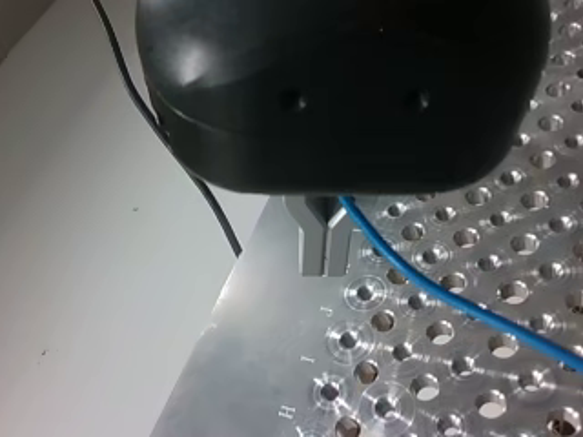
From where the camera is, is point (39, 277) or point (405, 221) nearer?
point (405, 221)

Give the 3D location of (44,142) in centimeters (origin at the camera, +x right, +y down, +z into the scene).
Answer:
(-79.4, -24.3, 178.3)

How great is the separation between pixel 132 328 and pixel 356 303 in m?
1.038

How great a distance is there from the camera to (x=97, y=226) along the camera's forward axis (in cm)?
141.1

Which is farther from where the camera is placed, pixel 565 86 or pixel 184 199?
pixel 184 199

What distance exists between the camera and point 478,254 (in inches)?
7.93

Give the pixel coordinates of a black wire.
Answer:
(166, 148)

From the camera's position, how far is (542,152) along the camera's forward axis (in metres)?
0.219

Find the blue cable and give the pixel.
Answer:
(476, 315)

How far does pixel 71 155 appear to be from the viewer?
167.1 cm

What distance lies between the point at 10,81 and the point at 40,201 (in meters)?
0.860

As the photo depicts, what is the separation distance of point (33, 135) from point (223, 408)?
1.867 m

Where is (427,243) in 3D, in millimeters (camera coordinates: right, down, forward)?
(52, 9, 212)

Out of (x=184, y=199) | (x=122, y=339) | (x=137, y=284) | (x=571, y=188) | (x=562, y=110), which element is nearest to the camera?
(x=571, y=188)

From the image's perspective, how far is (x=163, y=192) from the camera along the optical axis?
4.608ft

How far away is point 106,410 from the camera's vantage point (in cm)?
105.7

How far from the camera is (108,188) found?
1496 mm

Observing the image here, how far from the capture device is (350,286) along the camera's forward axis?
0.212 m

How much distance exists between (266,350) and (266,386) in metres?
0.014
